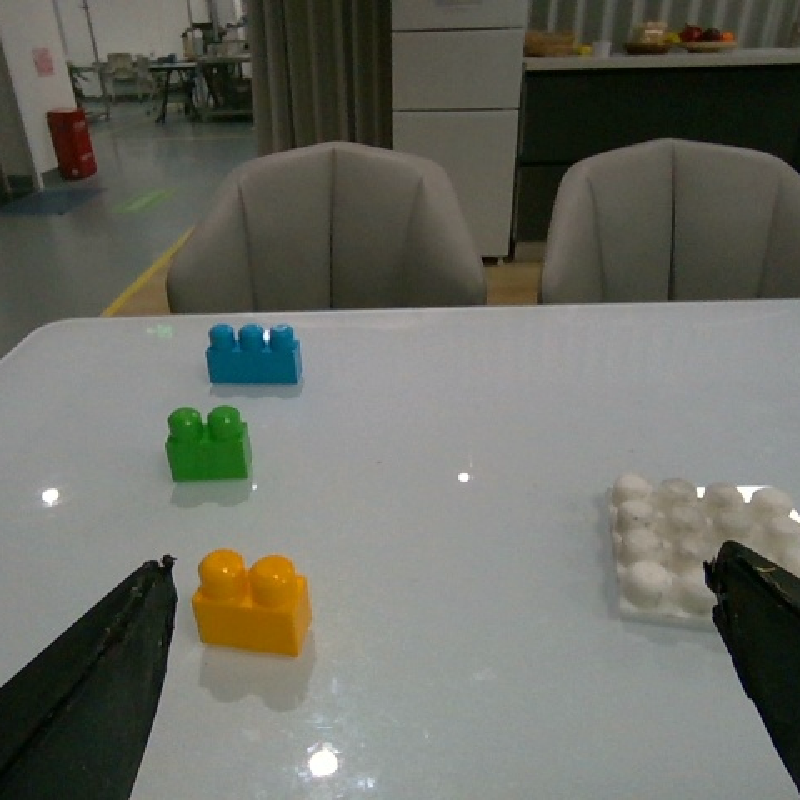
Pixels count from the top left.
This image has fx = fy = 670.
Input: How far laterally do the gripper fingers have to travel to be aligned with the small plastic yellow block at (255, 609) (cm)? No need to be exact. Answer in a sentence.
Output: The left-right offset of the small plastic yellow block at (255, 609) with respect to the end effector is 7cm to the left.
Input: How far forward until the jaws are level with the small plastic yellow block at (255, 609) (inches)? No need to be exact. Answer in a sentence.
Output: Counting only the direction the gripper points, the small plastic yellow block at (255, 609) is ahead of the jaw tips by 8in.
